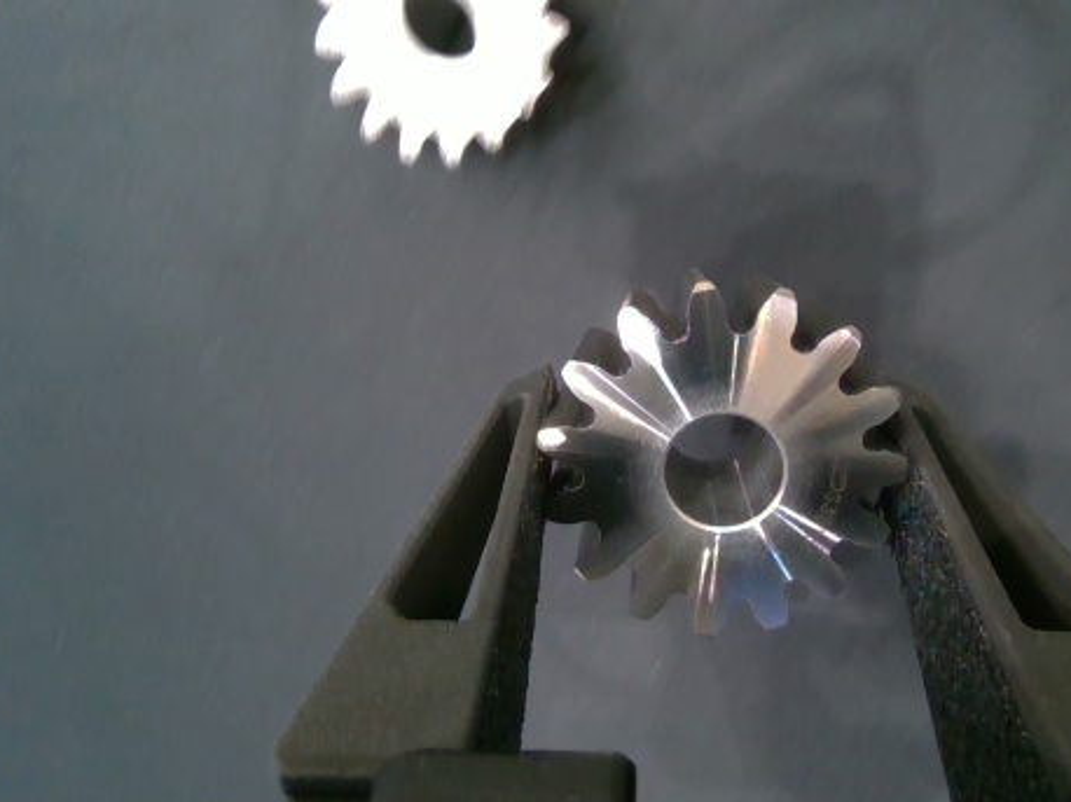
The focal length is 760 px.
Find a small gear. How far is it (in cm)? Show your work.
Pixel: (452, 97)
Opposite edges: (333, 84), (546, 84)
Span in the image = 546 − 333 = 213 px
Physical span ≈ 4.2 cm
Depth = focal length × physical span / span in the image = 760 × 4.2 / 213 = 15.0 cm
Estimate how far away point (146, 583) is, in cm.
19.3
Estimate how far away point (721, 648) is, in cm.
18.2
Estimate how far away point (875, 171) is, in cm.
15.1
